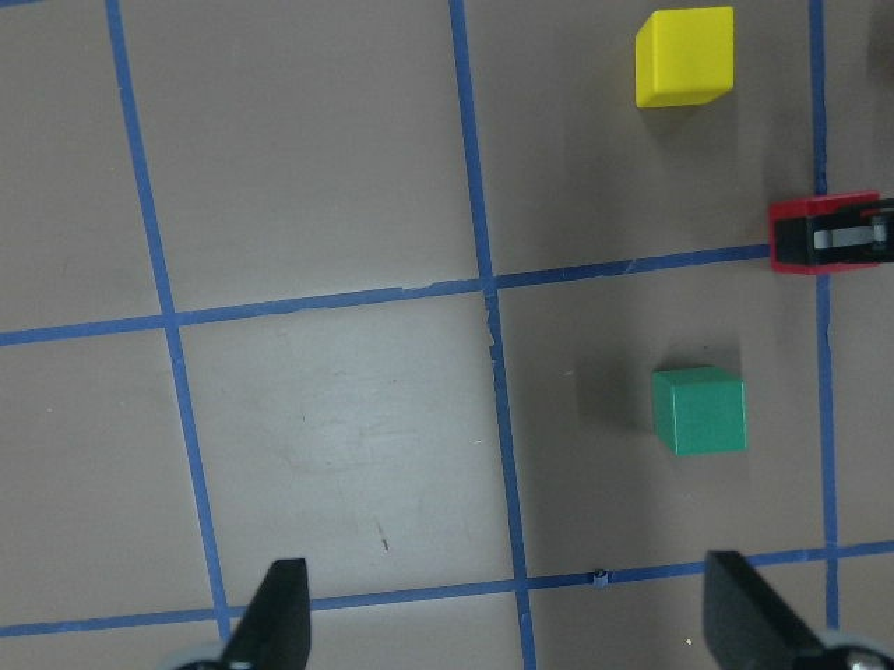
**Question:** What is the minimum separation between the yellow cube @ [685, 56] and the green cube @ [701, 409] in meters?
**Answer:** 0.181

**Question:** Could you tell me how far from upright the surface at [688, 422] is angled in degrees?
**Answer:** 87

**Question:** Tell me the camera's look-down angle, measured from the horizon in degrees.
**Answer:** 81

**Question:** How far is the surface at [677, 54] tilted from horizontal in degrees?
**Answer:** 1

